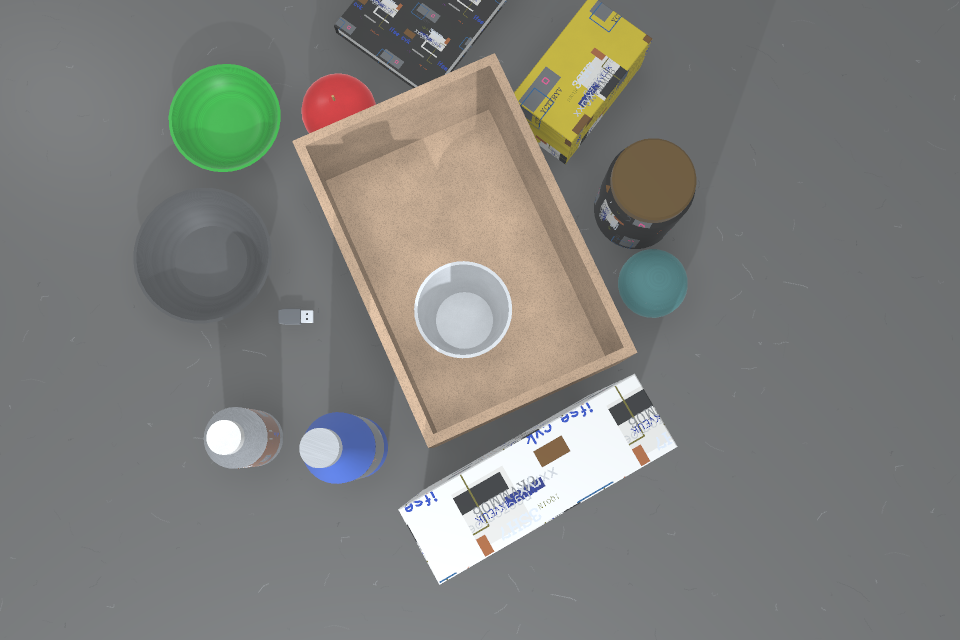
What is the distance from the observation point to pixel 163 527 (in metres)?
0.952

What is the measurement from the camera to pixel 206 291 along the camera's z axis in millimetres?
977

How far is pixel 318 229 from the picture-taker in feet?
3.247

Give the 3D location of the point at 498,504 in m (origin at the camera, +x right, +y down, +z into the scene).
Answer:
(0.013, 0.125, 0.665)

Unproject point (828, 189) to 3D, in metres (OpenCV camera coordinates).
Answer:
(0.355, -0.133, 0.995)

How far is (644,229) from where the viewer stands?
2.931 feet

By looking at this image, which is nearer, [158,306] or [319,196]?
[319,196]

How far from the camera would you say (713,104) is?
100.6 centimetres

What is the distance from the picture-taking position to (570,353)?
3.184 feet

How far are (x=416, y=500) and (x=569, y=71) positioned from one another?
0.468 m

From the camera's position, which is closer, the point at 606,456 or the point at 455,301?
the point at 606,456

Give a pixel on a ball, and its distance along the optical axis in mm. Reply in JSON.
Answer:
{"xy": [652, 283], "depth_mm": 916}

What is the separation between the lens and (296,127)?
3.292 ft

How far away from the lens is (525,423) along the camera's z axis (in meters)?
0.965

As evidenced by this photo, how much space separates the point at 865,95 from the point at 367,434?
2.034 ft

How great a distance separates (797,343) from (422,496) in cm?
48.1

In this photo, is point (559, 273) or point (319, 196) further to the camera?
point (559, 273)

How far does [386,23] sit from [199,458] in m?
0.476
